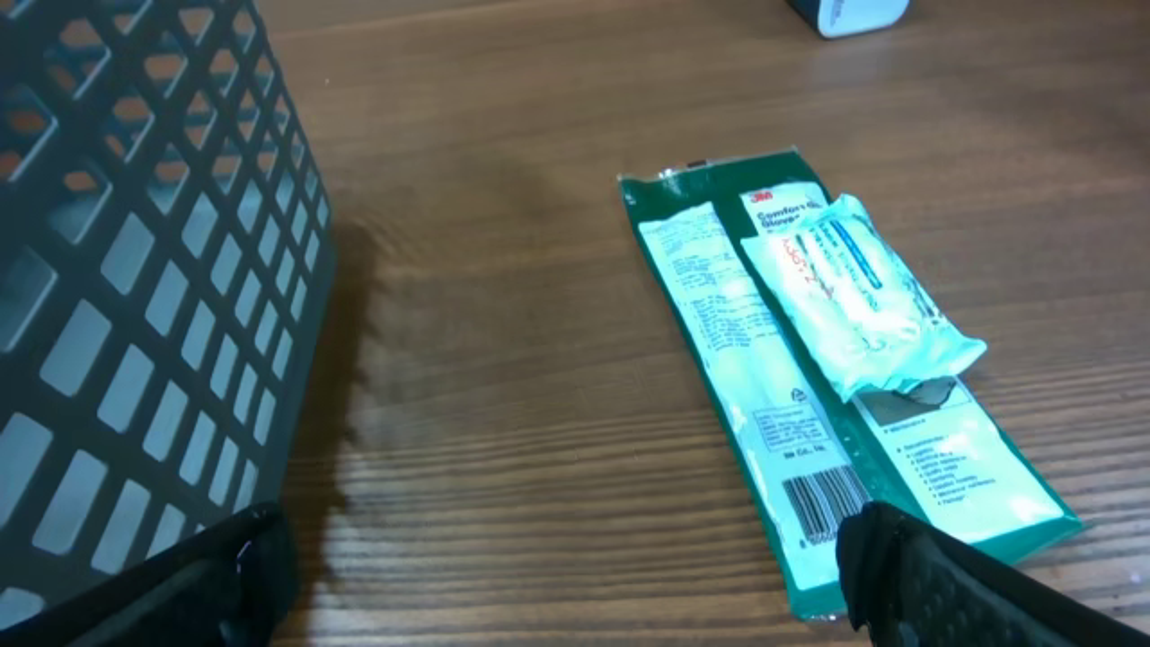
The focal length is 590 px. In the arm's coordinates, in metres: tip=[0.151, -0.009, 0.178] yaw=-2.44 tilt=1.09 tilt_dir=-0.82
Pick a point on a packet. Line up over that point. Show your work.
Packet: at (884, 340)
Spot straight below the gripper: below the picture
Error right in the picture ≈ 0.144 m
Error up in the picture ≈ 0.140 m
Picture right, in the arm's axes = (cos(yaw), sin(yaw)) = (cos(-2.44), sin(-2.44)) = (-0.764, -0.645)
Picture up, in the arm's axes = (-sin(yaw), cos(yaw)) = (0.645, -0.764)
Move = error right × picture right + error up × picture up = 0.144 × (-0.764, -0.645) + 0.140 × (0.645, -0.764) = (-0.020, -0.200) m
New position = tip + move = (0.151, -0.009) + (-0.020, -0.200) = (0.131, -0.209) m
Length of the move = √((-0.020)² + (-0.200)²) = 0.201 m
Lined up already (within 0.02 m)? 0.201 ≥ 0.02, so no
